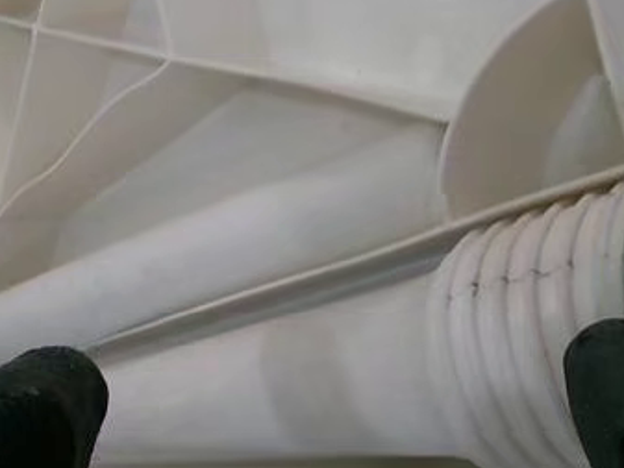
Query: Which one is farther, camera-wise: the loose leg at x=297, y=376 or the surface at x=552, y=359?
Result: My answer is the loose leg at x=297, y=376.
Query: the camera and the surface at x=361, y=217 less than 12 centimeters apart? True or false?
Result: false
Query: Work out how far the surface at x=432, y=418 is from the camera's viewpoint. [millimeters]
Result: Around 134 millimeters.
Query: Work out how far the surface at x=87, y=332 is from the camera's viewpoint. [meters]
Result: Its depth is about 0.217 meters.
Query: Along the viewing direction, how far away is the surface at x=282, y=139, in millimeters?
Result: The depth is 200 millimeters.
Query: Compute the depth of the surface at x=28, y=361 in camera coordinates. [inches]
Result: The surface at x=28, y=361 sits about 3.5 inches away.
